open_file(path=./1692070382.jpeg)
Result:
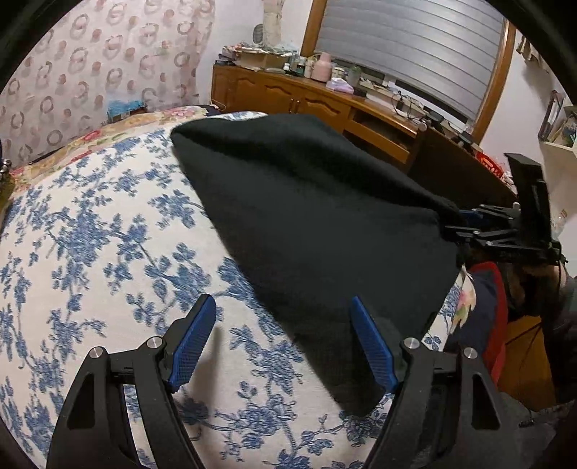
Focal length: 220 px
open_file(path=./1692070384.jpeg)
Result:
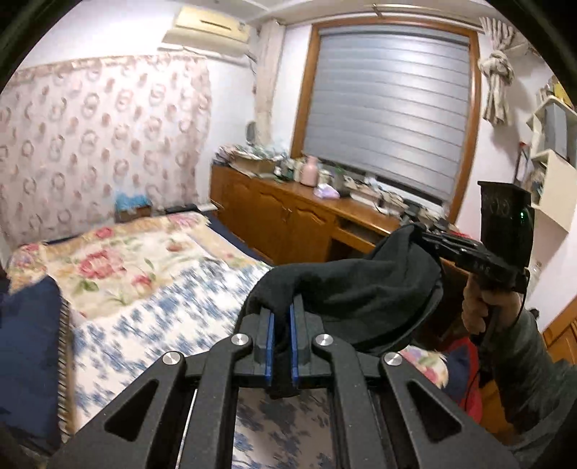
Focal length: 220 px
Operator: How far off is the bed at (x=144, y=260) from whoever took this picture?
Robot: 88.1 cm.
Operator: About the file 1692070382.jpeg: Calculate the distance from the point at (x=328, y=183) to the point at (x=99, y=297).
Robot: 22.0 cm.
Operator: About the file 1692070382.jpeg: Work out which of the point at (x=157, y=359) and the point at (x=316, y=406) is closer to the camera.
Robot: The point at (x=157, y=359).
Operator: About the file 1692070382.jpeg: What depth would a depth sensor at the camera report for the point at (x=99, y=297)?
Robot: 11.3 cm.
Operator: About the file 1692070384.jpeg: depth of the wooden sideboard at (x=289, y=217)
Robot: 151.3 cm.
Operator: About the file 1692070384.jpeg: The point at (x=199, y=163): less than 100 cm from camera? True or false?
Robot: False.
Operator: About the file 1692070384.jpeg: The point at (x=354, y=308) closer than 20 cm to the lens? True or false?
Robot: True.
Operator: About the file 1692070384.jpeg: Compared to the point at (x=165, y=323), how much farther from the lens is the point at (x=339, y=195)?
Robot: 112.9 cm.
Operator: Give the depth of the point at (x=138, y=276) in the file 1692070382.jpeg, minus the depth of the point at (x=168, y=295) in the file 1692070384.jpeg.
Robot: -28.8 cm.
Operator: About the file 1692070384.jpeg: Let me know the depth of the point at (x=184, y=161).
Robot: 179.7 cm.
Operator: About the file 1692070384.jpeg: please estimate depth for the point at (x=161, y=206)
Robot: 179.3 cm.
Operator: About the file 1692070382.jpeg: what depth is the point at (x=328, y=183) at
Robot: 21.1 cm.
